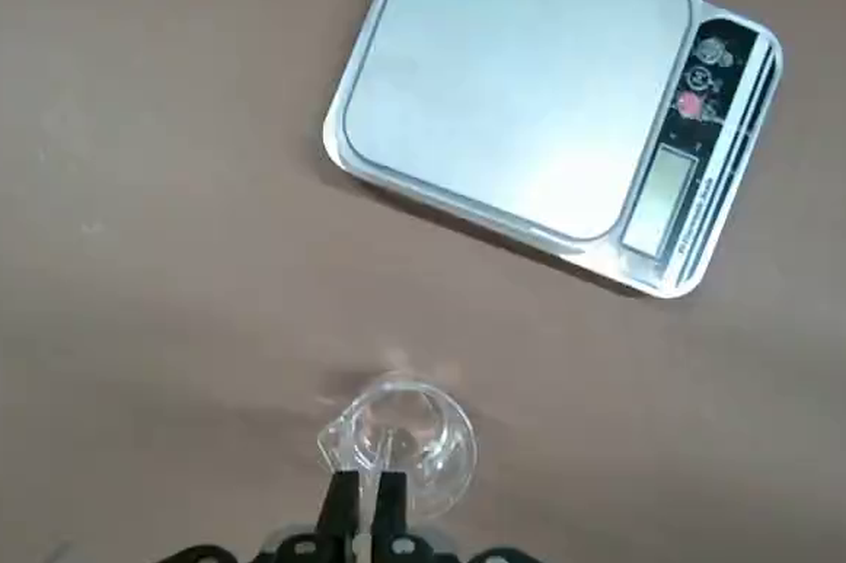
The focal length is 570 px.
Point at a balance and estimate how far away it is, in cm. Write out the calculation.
Location: (571, 106)
Edge pixels: (368, 14), (744, 164)
Size in pixels = √((744 − 368)² + (164 − 14)²) = 405 px
True size ≈ 20.0 cm
Depth = focal length × true size ÷ size in pixels = 570 × 20.0 ÷ 405 = 28.1 cm
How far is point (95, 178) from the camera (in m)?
0.293
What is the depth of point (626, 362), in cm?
30.3
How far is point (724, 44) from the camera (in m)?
0.281
